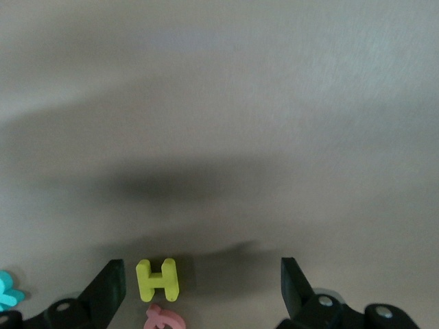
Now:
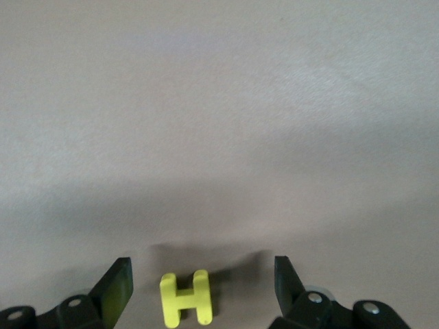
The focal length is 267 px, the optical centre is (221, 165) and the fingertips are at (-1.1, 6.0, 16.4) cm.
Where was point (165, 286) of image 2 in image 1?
[140, 270]
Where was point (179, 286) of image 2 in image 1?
[153, 270]
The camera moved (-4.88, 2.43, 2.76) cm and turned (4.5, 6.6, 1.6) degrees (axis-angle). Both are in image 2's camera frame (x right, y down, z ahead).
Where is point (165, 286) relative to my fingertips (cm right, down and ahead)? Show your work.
Match in image 1: (140, 270)
Lens distortion: small
With the camera's turn undone = (140, 270) rotated by (-4.5, -6.6, -1.6) degrees = (105, 303)
Parallax in x = 105 - 165 = -60 px
Pixels from centre = 105 - 221 = -116 px
Depth = (focal length * move right - pixels from centre * move ahead) / parallax = (267 * (-4.88) - (-116) * 2.76) / (-60) = (-1302.96 - (-320.16)) / (-60) = -982.8 / (-60) = 16.4 cm
Right of the camera = (x - centre x) * depth / focal length = (165 - 221) * 16.4 / 267 = -3.4 cm
Down from the camera = (y - centre y) * depth / focal length = (286 - 165) * 16.4 / 267 = 7.4 cm
Offset = (right, down, depth) - fingertips = (-3.4, 7.4, 16.4) - (-1.1, 6.0, 16.4) = (-2.3, 1.4, 0.0) cm
Is that point where the fingertips would close? maybe
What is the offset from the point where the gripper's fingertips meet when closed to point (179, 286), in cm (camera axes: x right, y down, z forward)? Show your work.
Match in image 1: (153, 270)
Lens distortion: small
With the camera's turn undone = (153, 270) rotated by (-4.5, -6.6, -1.6) degrees = (119, 302)
Parallax in x = 119 - 179 = -60 px
Pixels from centre = 119 - 221 = -102 px
Depth = (focal length * move right - pixels from centre * move ahead) / parallax = (267 * (-4.88) - (-102) * 2.76) / (-60) = (-1302.96 - (-281.52)) / (-60) = -1021.44 / (-60) = 17.0 cm
Right of the camera = (x - centre x) * depth / focal length = (179 - 221) * 17.0 / 267 = -2.7 cm
Down from the camera = (y - centre y) * depth / focal length = (286 - 165) * 17.0 / 267 = 7.7 cm
Offset = (right, down, depth) - fingertips = (-2.7, 7.7, 17.0) - (-1.1, 6.0, 16.4) = (-1.6, 1.7, 0.6) cm
Is that point where the fingertips would close? no
